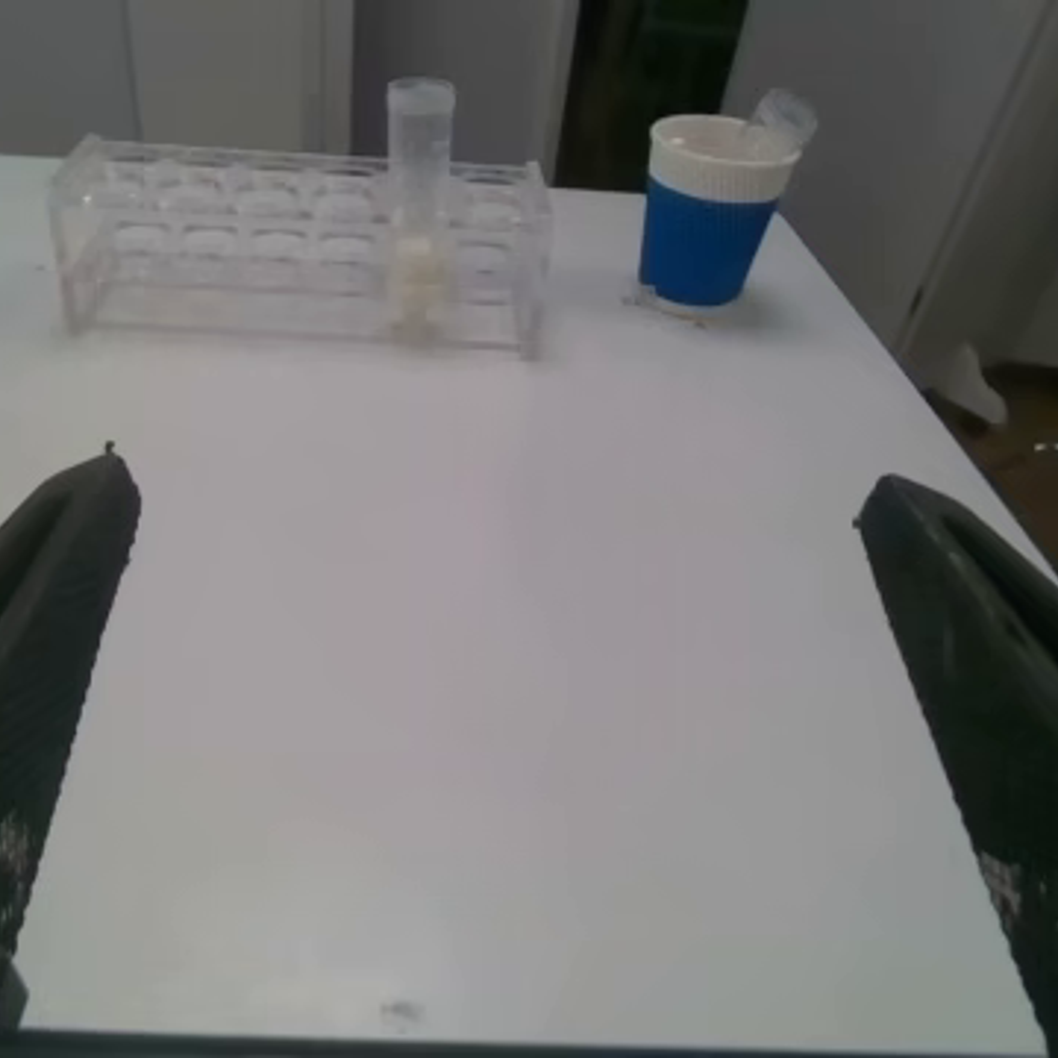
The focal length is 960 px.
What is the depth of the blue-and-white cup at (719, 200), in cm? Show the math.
Real size ≈ 10.3 cm
Edges: (711, 306), (726, 118)
Size in pixels = √((726 - 711)² + (306 - 118)²) = 189 px
Depth = focal length · real size / size in pixels = 960 · 10.3 / 189 = 52.3 cm
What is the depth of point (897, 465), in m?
0.435
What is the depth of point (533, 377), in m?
0.475
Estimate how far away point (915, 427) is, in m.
0.461
